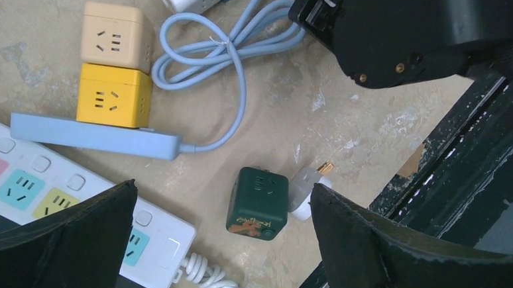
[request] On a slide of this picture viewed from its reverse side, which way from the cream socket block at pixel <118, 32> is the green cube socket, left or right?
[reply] Left.
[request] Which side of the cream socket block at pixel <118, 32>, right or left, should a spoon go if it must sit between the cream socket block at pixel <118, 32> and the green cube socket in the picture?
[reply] Right.
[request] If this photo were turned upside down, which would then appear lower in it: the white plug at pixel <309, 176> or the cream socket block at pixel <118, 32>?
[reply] The cream socket block.
